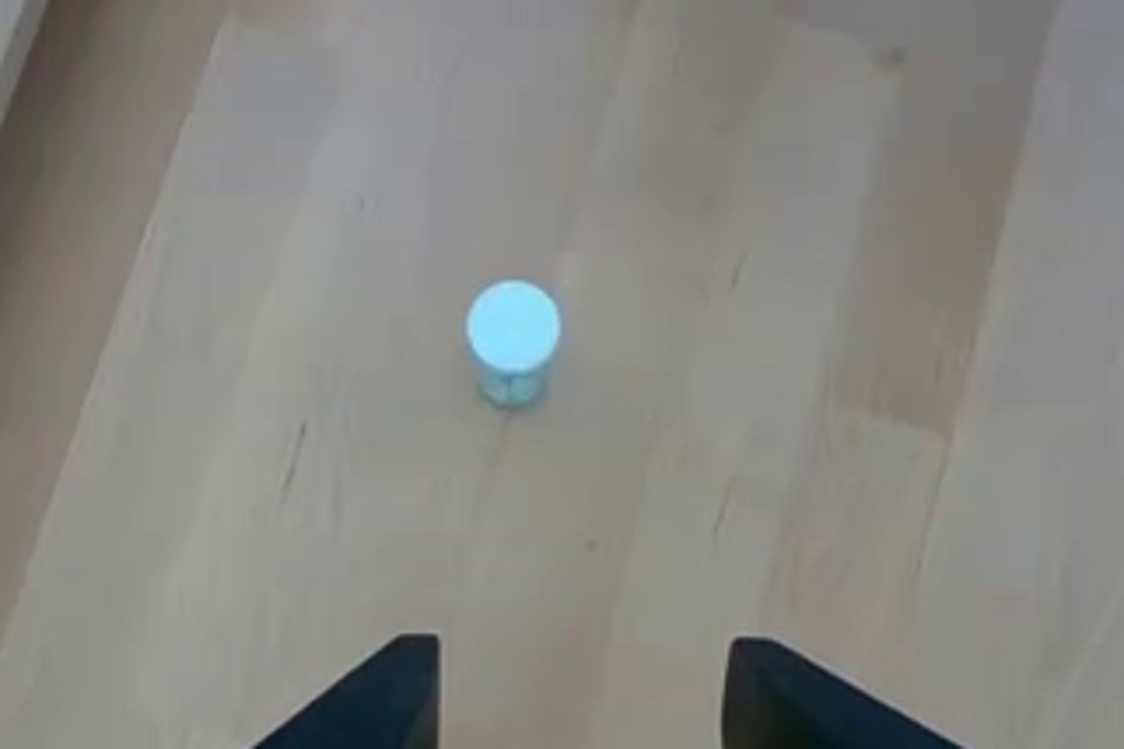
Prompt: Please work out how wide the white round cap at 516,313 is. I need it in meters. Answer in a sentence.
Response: The real-world width of the white round cap at 516,313 is close to 0.027 meters.

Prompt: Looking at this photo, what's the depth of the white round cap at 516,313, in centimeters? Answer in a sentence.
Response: From the lens, the white round cap at 516,313 is about 32.4 centimeters away.

